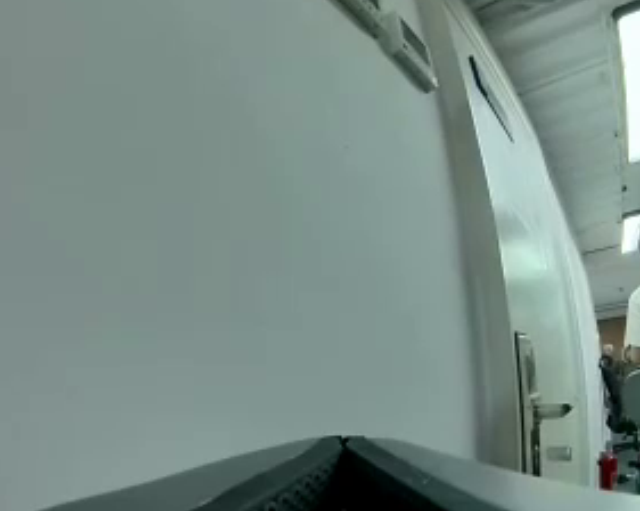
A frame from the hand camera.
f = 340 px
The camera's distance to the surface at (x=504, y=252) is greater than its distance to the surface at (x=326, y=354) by 36.5 centimeters.
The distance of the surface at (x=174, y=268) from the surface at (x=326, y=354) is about 9.6 centimeters.
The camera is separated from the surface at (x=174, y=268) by 13.7 centimeters.
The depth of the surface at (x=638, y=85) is 119.3 centimeters.
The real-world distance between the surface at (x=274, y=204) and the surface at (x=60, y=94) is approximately 11.3 centimeters.
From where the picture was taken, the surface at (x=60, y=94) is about 11.5 centimeters away.
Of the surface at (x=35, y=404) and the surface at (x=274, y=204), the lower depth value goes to the surface at (x=35, y=404).
